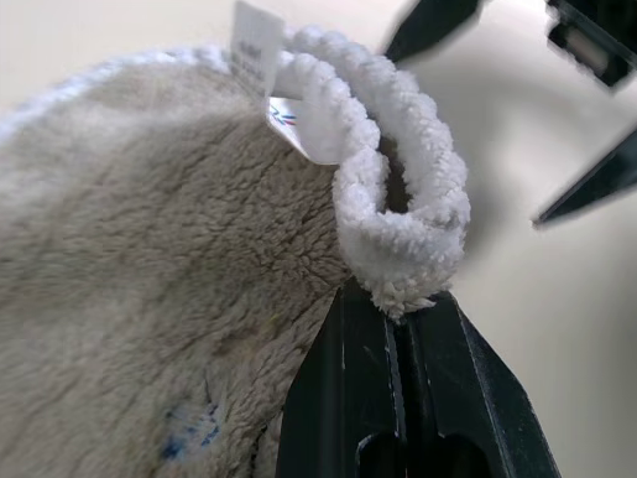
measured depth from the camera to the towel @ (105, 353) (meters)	0.096
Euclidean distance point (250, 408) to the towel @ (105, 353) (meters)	0.031
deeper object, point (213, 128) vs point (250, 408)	point (213, 128)
